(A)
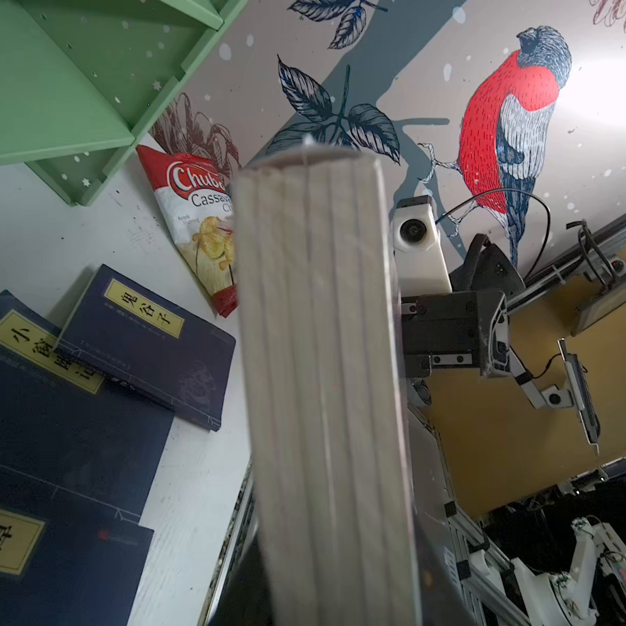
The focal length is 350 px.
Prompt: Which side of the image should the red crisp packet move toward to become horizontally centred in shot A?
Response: right

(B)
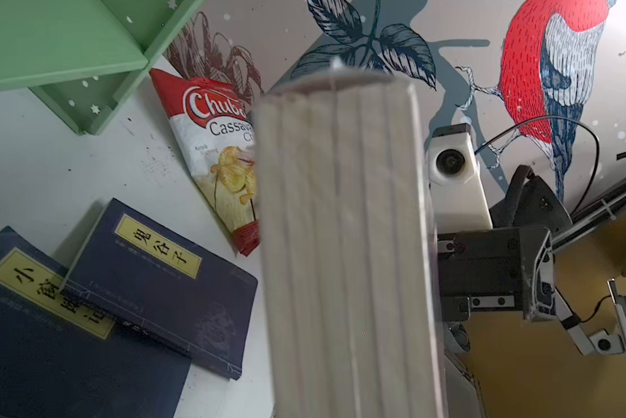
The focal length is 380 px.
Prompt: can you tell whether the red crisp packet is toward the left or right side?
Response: left

